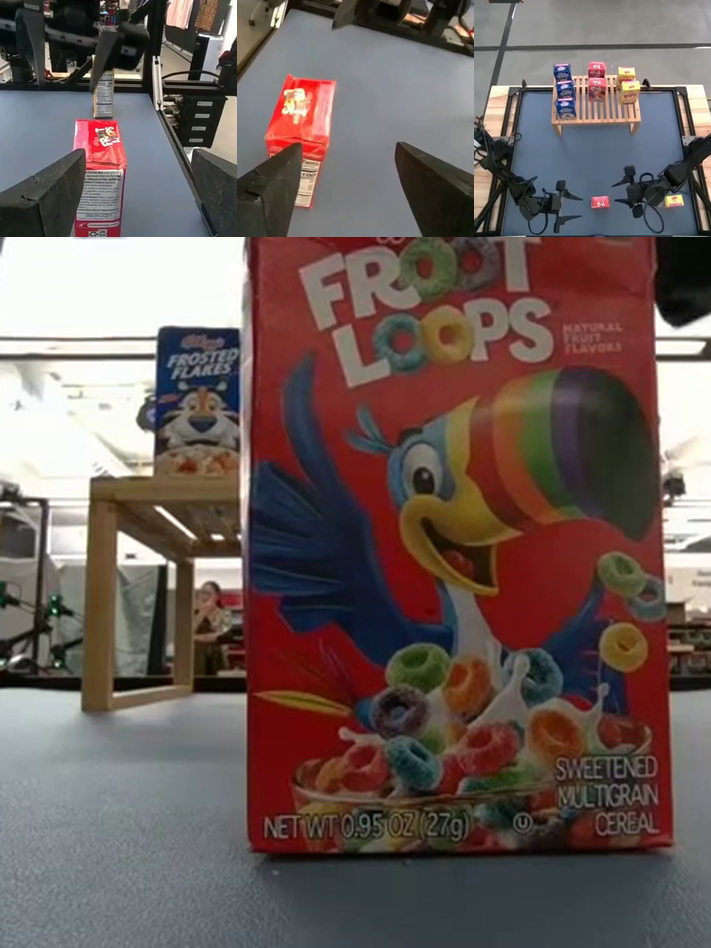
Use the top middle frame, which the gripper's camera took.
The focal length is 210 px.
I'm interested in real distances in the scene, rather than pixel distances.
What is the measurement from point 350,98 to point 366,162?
4.74 inches

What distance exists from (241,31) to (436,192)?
211.2cm

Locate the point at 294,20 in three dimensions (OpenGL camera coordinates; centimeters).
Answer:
(-14.2, 22.8, -48.6)

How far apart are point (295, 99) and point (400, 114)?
240mm

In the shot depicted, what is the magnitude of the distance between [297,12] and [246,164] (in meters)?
0.417

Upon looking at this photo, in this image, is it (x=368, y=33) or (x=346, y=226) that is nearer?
(x=346, y=226)

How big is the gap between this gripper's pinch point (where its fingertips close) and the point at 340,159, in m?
0.176

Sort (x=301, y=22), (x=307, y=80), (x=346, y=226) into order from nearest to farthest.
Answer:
(x=307, y=80) → (x=346, y=226) → (x=301, y=22)

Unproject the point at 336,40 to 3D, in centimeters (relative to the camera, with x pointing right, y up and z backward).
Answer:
(-4.4, 17.4, -47.4)

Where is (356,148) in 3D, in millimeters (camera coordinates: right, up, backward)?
(0, -41, -298)

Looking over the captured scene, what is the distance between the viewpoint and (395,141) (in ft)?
1.070

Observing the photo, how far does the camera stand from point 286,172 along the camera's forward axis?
76 millimetres

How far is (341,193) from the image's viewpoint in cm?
25.1

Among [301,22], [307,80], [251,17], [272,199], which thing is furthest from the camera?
[251,17]

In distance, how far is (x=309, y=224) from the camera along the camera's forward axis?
21.9 centimetres

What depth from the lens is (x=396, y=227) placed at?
244mm

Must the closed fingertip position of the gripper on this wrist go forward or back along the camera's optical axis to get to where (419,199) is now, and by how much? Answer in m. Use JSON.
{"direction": "back", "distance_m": 0.022}

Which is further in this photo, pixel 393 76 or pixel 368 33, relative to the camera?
pixel 368 33

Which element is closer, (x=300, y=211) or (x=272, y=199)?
(x=272, y=199)

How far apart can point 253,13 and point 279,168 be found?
234.8 cm

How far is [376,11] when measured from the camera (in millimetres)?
249

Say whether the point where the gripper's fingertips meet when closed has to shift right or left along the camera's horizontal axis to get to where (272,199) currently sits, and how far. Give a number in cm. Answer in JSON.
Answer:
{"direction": "left", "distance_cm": 2.5}

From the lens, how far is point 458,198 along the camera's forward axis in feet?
0.216

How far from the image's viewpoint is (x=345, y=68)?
412 mm

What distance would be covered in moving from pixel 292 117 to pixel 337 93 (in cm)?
21.9

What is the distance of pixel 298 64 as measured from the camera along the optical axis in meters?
0.385

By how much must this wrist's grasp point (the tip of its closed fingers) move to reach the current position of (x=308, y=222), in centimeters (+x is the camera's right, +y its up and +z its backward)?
(-4.8, -9.1, -11.1)
